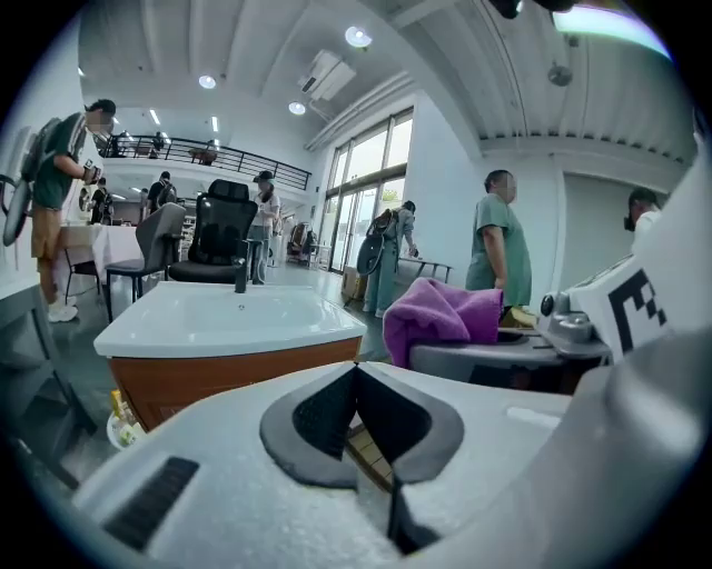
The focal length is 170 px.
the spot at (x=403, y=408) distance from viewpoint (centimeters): 6.4
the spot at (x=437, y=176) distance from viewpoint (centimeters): 222.9
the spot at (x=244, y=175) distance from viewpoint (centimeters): 403.2
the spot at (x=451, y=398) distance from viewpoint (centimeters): 5.7
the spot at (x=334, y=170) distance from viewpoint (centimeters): 499.3
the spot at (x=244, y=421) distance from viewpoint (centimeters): 4.4
